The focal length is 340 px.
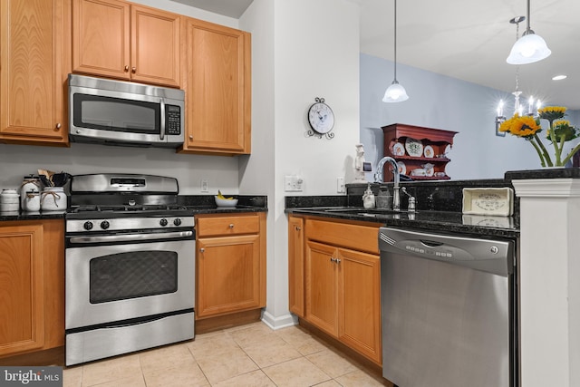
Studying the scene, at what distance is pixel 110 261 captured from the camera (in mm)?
2172

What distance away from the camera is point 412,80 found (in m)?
4.75

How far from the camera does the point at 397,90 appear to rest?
127 inches

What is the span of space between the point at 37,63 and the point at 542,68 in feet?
19.8

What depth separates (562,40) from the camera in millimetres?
4039

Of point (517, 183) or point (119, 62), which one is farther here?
point (119, 62)

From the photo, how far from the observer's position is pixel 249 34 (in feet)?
9.87

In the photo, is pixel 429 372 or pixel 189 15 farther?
pixel 189 15

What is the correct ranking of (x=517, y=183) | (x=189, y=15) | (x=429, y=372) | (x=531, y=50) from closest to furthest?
(x=517, y=183) → (x=429, y=372) → (x=531, y=50) → (x=189, y=15)

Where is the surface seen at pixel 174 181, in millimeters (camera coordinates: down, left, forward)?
(-102, 1004, 2980)

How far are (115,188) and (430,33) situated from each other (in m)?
3.53

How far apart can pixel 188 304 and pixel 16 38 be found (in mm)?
2088

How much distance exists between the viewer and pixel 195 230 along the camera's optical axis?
97.3 inches

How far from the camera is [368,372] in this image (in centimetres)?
199

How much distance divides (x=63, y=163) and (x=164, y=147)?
2.45 ft

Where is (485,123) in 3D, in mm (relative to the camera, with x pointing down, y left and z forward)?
(-1146, -3208, 5633)

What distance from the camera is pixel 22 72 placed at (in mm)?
2252

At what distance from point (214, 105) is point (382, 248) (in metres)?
1.87

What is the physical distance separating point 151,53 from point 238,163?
118 cm

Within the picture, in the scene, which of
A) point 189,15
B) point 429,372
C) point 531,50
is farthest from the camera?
point 189,15

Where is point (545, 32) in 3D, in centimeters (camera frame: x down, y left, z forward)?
(-181, -285, 384)

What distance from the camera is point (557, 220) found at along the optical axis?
1.14 m

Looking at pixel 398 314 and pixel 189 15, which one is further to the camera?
pixel 189 15
